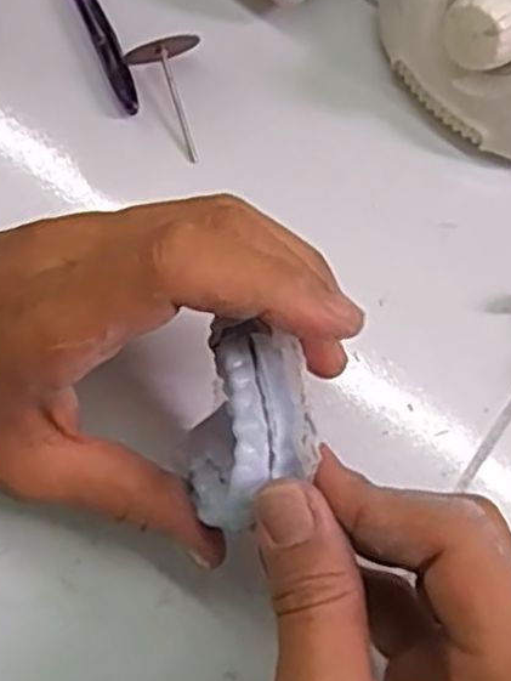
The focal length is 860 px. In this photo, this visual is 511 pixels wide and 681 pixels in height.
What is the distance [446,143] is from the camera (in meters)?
0.34

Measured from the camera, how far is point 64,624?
0.30 meters

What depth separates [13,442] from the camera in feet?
0.85

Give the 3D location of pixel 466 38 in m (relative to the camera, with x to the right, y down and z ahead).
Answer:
(0.072, -0.104, 0.285)

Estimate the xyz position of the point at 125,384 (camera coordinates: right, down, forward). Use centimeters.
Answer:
(-4.9, 1.6, 32.7)

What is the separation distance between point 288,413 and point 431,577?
59mm

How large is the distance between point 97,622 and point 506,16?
248 millimetres

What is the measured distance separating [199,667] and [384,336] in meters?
0.13

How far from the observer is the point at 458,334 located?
12.74 inches

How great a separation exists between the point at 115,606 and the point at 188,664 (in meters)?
0.03

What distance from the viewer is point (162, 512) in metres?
0.27

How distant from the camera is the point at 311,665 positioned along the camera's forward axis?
0.695ft

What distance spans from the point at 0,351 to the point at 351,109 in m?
0.18

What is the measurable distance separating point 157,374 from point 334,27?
6.37 inches

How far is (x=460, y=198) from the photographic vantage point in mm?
334

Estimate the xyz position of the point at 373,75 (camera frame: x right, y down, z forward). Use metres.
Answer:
(0.049, -0.109, 0.345)

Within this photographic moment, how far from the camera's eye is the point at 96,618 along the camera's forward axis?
30.3 cm

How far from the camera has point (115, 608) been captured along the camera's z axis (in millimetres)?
304
